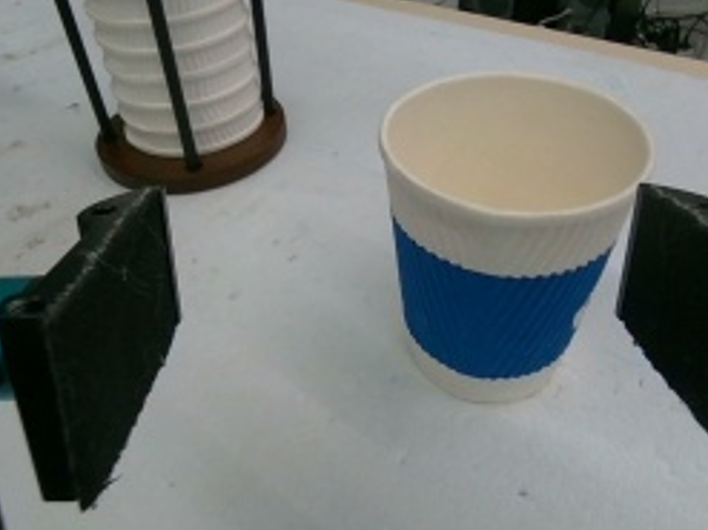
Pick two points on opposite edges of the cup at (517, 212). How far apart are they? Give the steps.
True span ≈ 10.7 cm
Edge pixels: (517, 75), (517, 396)
Span in pixels = 396 − 75 = 321 px
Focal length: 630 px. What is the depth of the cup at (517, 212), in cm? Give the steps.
Depth = focal length × true span ÷ span in pixels = 630 × 10.7 ÷ 321 = 21.0 cm
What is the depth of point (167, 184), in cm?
31.7
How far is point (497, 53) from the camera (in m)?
0.43
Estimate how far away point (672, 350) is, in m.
0.10
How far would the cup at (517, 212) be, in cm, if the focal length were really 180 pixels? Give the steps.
Depth = focal length × true span ÷ span in pixels = 180 × 10.7 ÷ 321 = 6.0 cm
